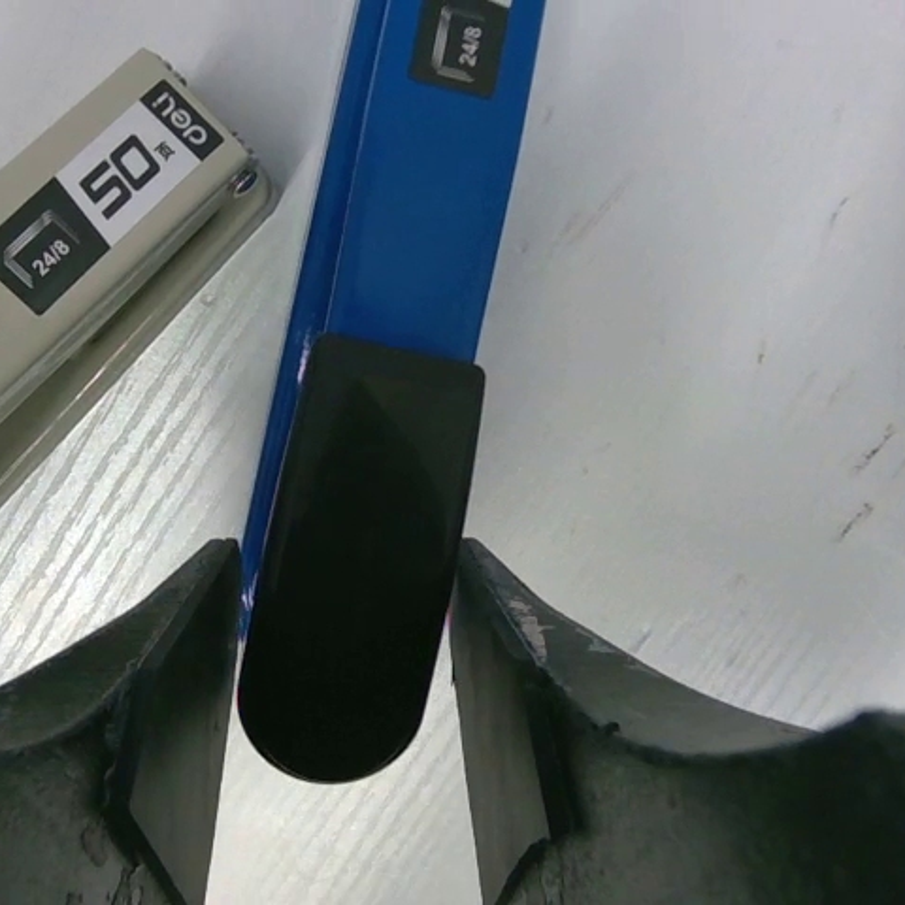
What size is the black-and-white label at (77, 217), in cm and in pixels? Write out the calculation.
Actual span ≈ 3.9 cm
Opposite edges: (6, 284), (193, 108)
Span in pixels = sqrt((193 - 6)^2 + (284 - 108)^2) = 257 px
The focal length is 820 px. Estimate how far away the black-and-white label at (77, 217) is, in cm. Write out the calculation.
Distance from the camera = focal length * actual span / span in pixels = 820 * 3.9 / 257 = 12.4 cm
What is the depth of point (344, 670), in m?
0.12
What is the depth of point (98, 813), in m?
0.06
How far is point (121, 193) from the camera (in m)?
0.12
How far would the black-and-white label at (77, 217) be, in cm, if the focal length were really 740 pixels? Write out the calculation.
Distance from the camera = focal length * actual span / span in pixels = 740 * 3.9 / 257 = 11.2 cm
